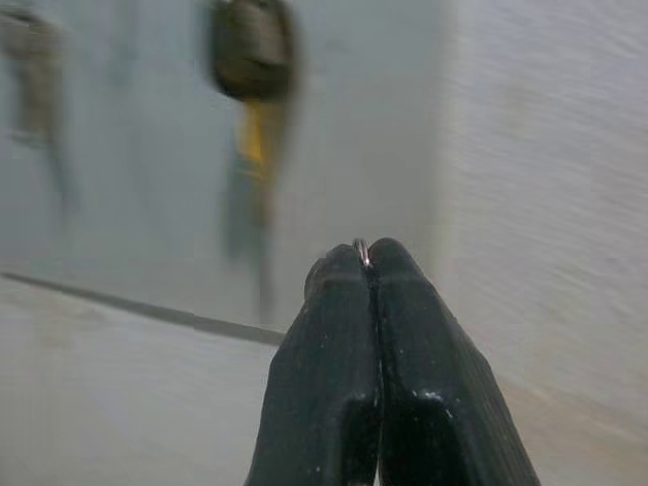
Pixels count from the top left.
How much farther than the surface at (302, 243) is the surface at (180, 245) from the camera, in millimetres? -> 27 mm
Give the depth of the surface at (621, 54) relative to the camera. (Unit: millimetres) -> 109 mm
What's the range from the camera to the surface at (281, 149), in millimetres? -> 149 mm
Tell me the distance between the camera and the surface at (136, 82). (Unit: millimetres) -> 163 mm
